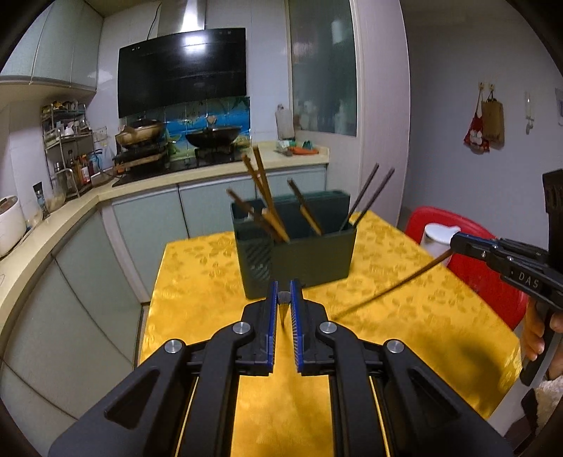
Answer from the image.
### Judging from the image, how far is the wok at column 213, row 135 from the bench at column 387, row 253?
Close to 932 mm.

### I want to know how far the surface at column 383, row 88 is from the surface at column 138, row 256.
1436 mm or so.

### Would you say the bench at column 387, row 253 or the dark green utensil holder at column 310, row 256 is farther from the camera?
Farther: the bench

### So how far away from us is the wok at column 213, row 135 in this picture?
It's roughly 961 mm from the lens.

